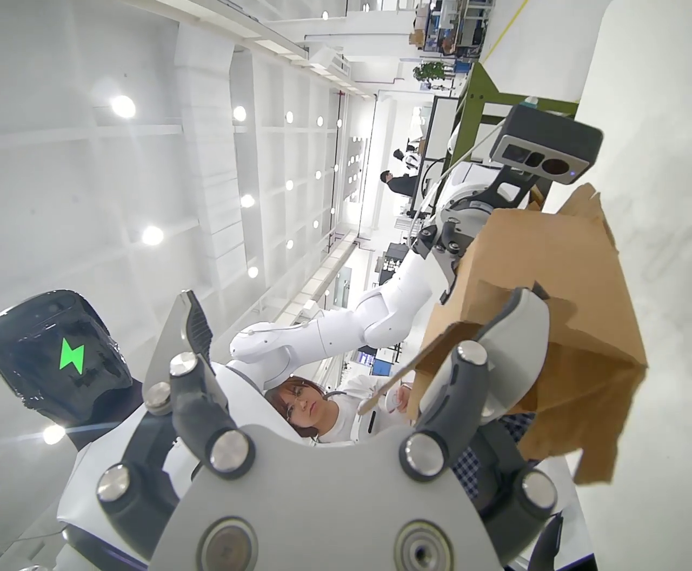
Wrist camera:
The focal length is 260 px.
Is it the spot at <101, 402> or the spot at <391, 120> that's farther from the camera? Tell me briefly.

The spot at <391, 120>, by depth.

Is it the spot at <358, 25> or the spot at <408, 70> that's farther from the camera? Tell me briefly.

The spot at <408, 70>, by depth.

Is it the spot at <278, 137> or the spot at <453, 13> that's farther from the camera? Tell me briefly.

The spot at <278, 137>, by depth.

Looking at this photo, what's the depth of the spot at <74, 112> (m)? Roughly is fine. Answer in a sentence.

Its depth is about 2.8 meters.

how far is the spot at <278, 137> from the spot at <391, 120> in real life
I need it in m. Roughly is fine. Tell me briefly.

2.6 meters

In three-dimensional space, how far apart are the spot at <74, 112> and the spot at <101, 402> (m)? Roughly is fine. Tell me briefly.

About 4.2 meters apart.

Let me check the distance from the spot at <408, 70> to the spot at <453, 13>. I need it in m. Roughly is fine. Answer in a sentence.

My estimate is 1.7 meters.

